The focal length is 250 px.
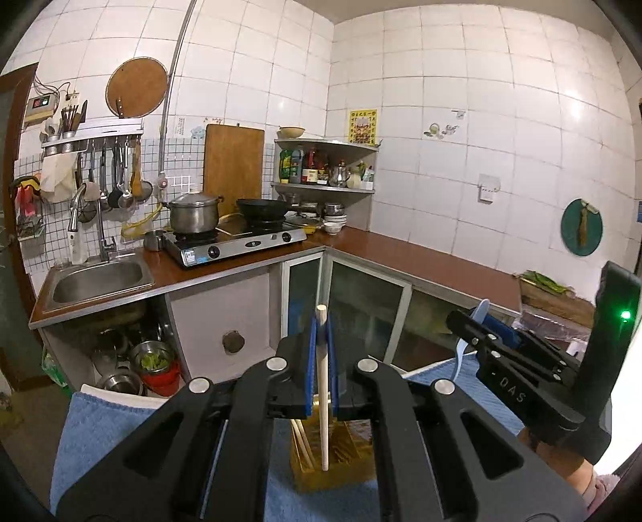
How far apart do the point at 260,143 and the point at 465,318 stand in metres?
1.68

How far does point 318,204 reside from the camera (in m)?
2.00

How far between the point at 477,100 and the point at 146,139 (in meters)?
1.99

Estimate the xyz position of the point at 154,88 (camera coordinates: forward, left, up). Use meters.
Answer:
(0.872, 0.894, 0.901)

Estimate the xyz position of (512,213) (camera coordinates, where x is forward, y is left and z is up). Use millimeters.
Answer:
(1165, -1178, 265)

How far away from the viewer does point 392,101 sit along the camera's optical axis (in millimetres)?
1524

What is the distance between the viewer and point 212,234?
1.10 meters

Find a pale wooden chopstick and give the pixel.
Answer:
(323, 386)

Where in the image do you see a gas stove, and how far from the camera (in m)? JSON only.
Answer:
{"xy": [237, 241], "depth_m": 1.078}

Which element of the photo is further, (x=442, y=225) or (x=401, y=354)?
(x=442, y=225)

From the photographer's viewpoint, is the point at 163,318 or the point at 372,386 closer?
the point at 372,386

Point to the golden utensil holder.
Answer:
(341, 462)

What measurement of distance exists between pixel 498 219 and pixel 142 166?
2086mm

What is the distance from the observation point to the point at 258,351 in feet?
4.50

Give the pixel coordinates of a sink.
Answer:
(96, 277)

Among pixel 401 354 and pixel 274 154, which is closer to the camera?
pixel 401 354

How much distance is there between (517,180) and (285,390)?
166.1cm

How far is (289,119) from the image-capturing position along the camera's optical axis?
65.87 inches

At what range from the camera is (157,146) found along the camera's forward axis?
1.04 metres

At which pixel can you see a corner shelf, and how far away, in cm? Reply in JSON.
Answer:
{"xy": [326, 188], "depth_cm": 163.6}

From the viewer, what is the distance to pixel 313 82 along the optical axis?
5.611 feet

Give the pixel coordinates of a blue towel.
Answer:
[100, 434]

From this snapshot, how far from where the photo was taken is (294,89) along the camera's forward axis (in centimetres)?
160.9
